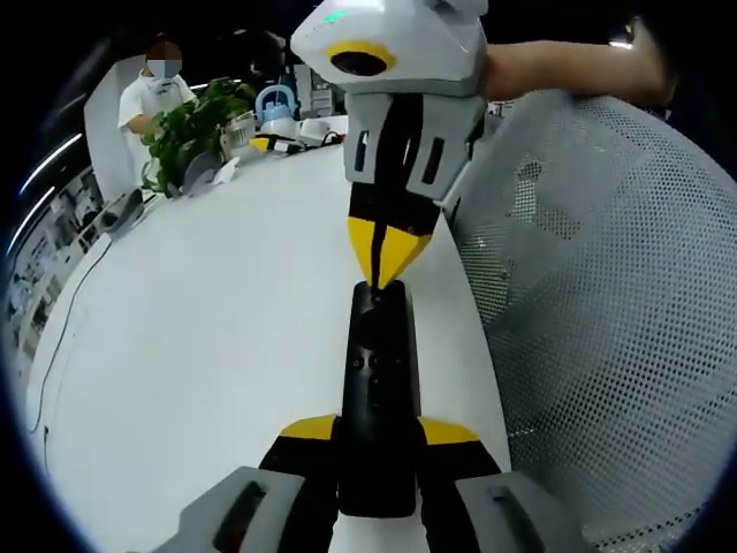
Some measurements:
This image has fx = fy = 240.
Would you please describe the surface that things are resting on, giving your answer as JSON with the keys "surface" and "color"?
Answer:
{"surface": "table", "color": "white"}
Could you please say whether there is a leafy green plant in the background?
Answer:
Yes, there is.
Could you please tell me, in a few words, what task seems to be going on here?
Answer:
Gripping a long black handheld device
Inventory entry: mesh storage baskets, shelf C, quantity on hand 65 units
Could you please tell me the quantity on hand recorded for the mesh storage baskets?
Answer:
65 units
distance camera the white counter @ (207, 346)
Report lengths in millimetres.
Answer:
around 152 millimetres
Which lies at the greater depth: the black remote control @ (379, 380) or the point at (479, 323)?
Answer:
the point at (479, 323)
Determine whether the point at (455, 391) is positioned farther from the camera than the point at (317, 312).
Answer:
no
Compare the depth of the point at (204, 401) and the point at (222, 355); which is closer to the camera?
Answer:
the point at (204, 401)
